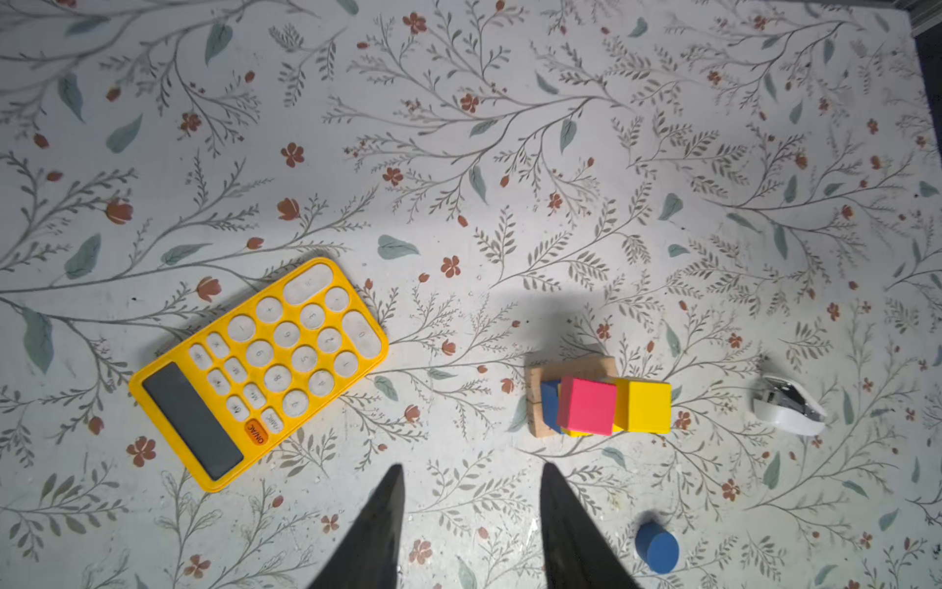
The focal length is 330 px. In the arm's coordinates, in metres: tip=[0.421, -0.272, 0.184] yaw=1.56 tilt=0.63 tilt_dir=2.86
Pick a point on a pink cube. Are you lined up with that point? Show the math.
Pink cube: at (587, 397)
Going straight down, the gripper lands at: (426, 396)
Offset right in the image ≈ 0.090 m
Offset up in the image ≈ 0.007 m
Image right, in the arm's axes = (cos(yaw), sin(yaw)) = (cos(1.56), sin(1.56)) = (0.011, 1.000)
Image up, in the arm's axes = (-sin(yaw), cos(yaw)) = (-1.000, 0.011)
Move = offset right × image right + offset up × image up = 0.090 × (0.011, 1.000) + 0.007 × (-1.000, 0.011) = (-0.006, 0.090) m
Goal = tip + move = (0.421, -0.272) + (-0.006, 0.090) = (0.415, -0.182) m
Distance to move = √((-0.006)² + 0.090²) = 0.090 m
Lined up (within 0.02 m)? 0.090 ≥ 0.02, so no
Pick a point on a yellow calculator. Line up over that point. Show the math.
Yellow calculator: at (233, 389)
Going straight down, the gripper lands at: (426, 396)
Offset right in the image ≈ -0.127 m
Offset up in the image ≈ 0.011 m
Image right, in the arm's axes = (cos(yaw), sin(yaw)) = (cos(1.56), sin(1.56)) = (0.011, 1.000)
Image up, in the arm's axes = (-sin(yaw), cos(yaw)) = (-1.000, 0.011)
Move = offset right × image right + offset up × image up = -0.127 × (0.011, 1.000) + 0.011 × (-1.000, 0.011) = (-0.012, -0.127) m
Goal = tip + move = (0.421, -0.272) + (-0.012, -0.127) = (0.409, -0.399) m
Distance to move = √((-0.012)² + (-0.127)²) = 0.128 m
Lined up before moving (within 0.02 m)? 0.128 ≥ 0.02, so no
